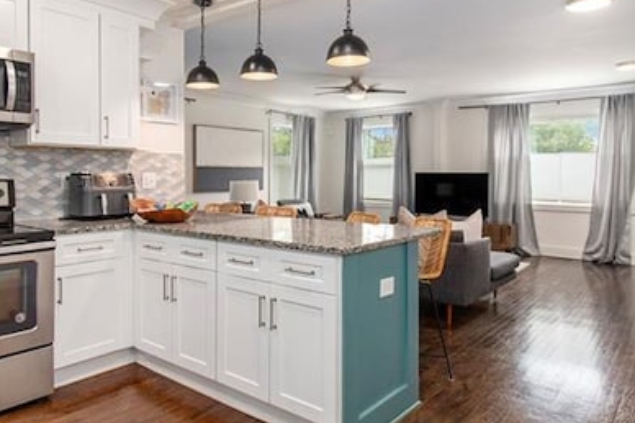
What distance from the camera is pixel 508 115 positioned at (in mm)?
8110

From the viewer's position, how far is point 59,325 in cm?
278

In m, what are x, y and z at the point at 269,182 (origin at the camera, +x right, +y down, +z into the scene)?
(-0.89, -0.52, 8.98)

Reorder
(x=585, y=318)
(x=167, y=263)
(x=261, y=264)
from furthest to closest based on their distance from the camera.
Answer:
(x=585, y=318) → (x=167, y=263) → (x=261, y=264)

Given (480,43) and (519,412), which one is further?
(480,43)

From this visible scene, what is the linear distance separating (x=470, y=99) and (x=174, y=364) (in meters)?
7.01

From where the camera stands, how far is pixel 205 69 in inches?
135

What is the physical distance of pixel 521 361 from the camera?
11.6ft

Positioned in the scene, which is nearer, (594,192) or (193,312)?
(193,312)

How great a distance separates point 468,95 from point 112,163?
20.6 feet

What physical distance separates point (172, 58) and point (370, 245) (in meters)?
2.67

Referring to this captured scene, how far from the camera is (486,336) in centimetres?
404

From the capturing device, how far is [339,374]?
7.23ft

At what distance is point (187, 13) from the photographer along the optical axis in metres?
3.86

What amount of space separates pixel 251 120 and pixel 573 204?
5.19m

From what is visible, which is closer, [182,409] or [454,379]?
[182,409]

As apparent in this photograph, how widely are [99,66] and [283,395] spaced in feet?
7.98

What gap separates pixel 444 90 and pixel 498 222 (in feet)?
7.37

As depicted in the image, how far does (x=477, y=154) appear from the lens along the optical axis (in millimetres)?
8552

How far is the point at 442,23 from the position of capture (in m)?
4.26

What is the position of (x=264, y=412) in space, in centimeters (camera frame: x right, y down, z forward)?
(-28, 101, 255)

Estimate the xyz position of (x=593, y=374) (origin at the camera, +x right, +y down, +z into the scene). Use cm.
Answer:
(170, 101, 334)

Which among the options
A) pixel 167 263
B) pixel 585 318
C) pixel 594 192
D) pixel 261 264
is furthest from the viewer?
pixel 594 192
